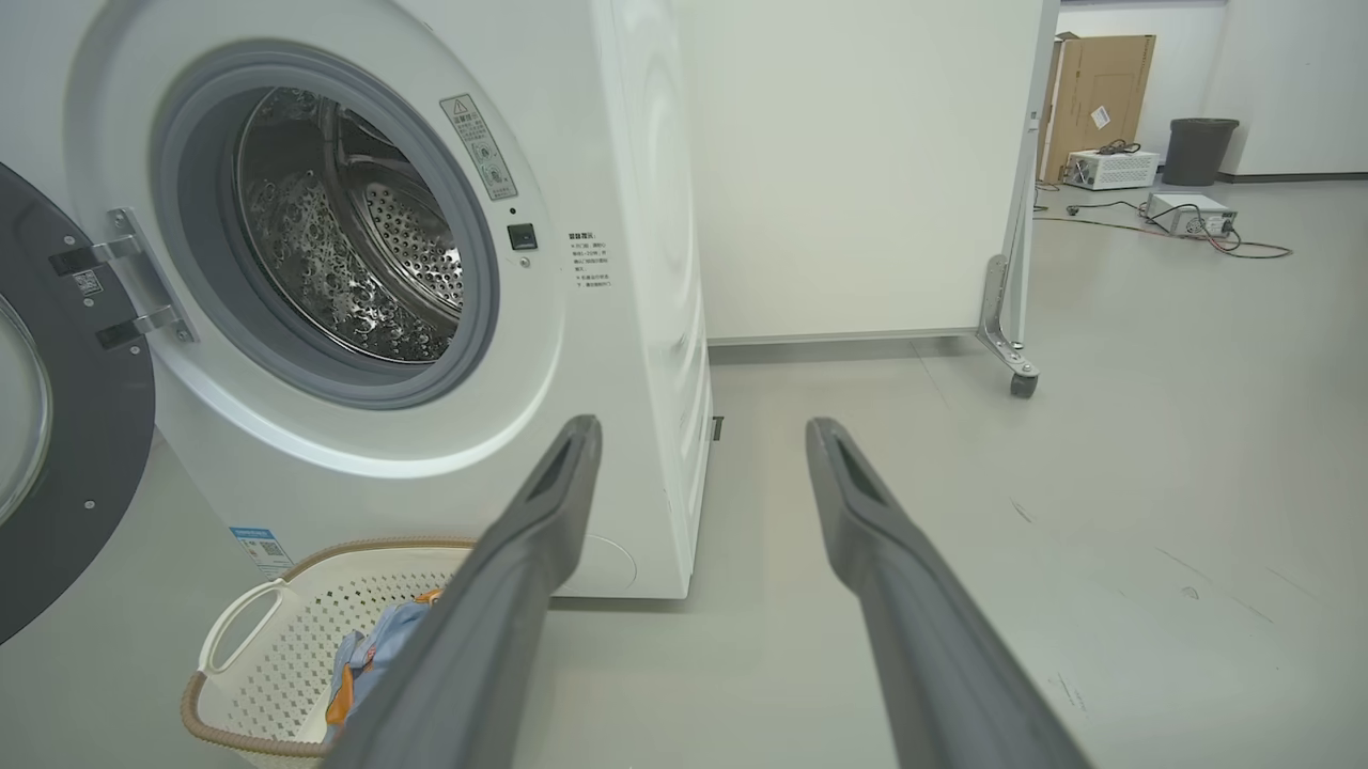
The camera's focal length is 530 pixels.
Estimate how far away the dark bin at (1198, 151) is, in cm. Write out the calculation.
Actual size ≈ 22.4 cm
Endpoints: (1170, 147), (1222, 155)
Apparent size = √((1222 - 1170)² + (155 - 147)²) = 53 px
Distance from the camera = focal length · actual size / apparent size = 530 · 22.4 / 53 = 224.0 cm
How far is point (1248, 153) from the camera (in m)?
2.248
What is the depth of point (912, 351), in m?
1.161
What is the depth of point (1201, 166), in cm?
230.7
